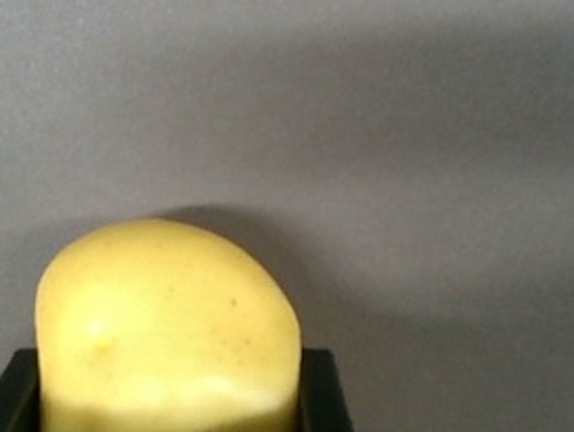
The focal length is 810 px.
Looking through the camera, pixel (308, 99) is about 7 in away.
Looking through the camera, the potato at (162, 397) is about 6 in away.
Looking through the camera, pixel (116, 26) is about 7 in away.
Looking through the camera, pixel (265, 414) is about 6 in away.
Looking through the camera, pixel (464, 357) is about 7 in away.
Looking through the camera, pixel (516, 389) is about 8 in away.
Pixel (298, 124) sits 7 in from the camera.
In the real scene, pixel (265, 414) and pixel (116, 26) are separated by 3 in, point to point.
